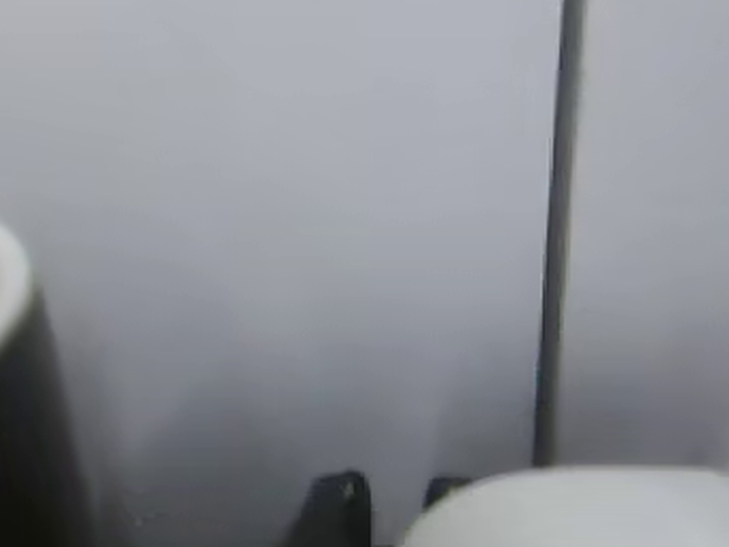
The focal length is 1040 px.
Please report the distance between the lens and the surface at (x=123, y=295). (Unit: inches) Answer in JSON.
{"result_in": 7}

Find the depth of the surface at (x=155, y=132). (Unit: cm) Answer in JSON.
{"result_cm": 17}

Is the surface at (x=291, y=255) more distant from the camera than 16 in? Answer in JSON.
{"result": false}

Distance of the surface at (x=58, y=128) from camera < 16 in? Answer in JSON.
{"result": true}

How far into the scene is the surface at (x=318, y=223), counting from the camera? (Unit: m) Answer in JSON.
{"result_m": 0.18}

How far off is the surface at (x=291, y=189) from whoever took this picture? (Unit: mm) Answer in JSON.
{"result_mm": 177}

